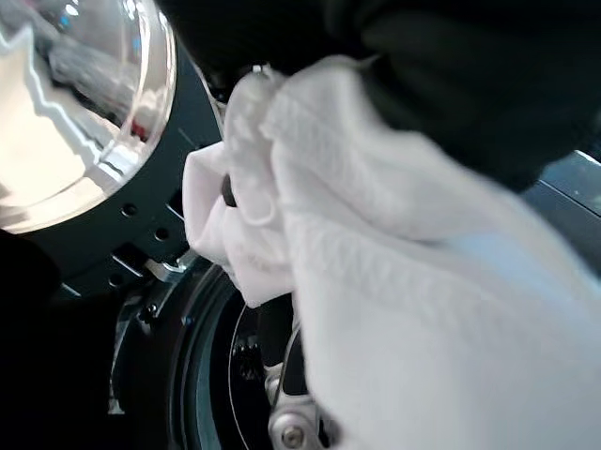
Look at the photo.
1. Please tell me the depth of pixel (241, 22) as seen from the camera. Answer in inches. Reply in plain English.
I'd say 2.4 inches.
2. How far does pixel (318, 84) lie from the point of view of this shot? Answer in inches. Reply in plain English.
Its depth is about 2.5 inches.
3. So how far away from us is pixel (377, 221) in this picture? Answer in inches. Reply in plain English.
Looks like 2.4 inches.
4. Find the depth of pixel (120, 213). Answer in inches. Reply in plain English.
Pixel (120, 213) sits about 10.2 inches away.
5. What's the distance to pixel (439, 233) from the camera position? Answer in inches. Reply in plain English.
Close to 2.4 inches.
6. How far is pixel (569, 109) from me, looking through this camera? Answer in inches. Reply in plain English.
That's 1.9 inches.
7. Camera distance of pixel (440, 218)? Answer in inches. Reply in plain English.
Roughly 2.4 inches from the viewpoint.
